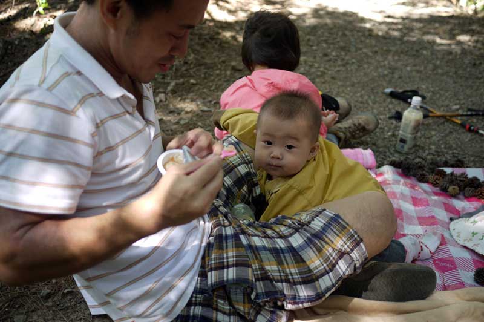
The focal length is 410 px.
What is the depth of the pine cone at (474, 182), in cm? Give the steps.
Opposite edges: (467, 182), (483, 182)
Physical size ~ 12.7 cm
Size in pixels = 483 - 467 = 16 px
Distance = focal length * physical size / size in pixels = 410 * 12.7 / 16 = 325.4 cm
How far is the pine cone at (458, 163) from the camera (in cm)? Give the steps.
Opposite edges: (450, 165), (465, 165)
Physical size ~ 12.4 cm
Size in pixels = 465 - 450 = 15 px
Distance = focal length * physical size / size in pixels = 410 * 12.4 / 15 = 338.9 cm
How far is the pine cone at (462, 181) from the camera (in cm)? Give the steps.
Opposite edges: (463, 172), (460, 191)
Physical size ~ 14.6 cm
Size in pixels = sqrt((463 - 460)**2 + (191 - 172)**2) = 19 px
Distance = focal length * physical size / size in pixels = 410 * 14.6 / 19 = 315.1 cm
